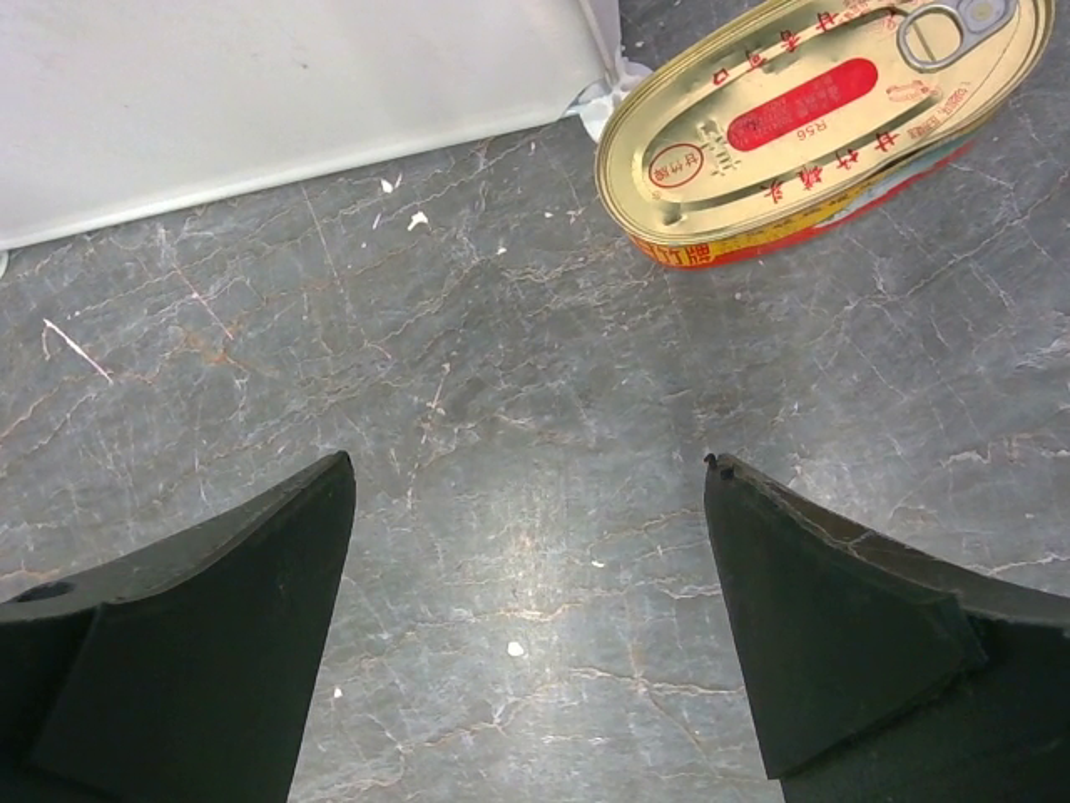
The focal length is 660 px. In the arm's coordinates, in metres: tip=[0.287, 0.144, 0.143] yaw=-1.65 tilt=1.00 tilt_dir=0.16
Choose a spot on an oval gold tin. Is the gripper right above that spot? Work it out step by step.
Oval gold tin: pixel (781, 126)
Going straight down, the gripper lands at: (635, 464)
Offset right in the image ≈ 0.060 m
Offset up in the image ≈ 0.117 m
Image right, in the arm's axes = (cos(yaw), sin(yaw)) = (cos(-1.65), sin(-1.65)) = (-0.079, -0.997)
Image up, in the arm's axes = (-sin(yaw), cos(yaw)) = (0.997, -0.079)
Move = offset right × image right + offset up × image up = 0.060 × (-0.079, -0.997) + 0.117 × (0.997, -0.079) = (0.112, -0.069) m
New position = tip + move = (0.287, 0.144) + (0.112, -0.069) = (0.399, 0.075) m
Length of the move = √(0.112² + (-0.069)²) = 0.132 m
Lined up (within 0.02 m)? 0.132 ≥ 0.02, so no
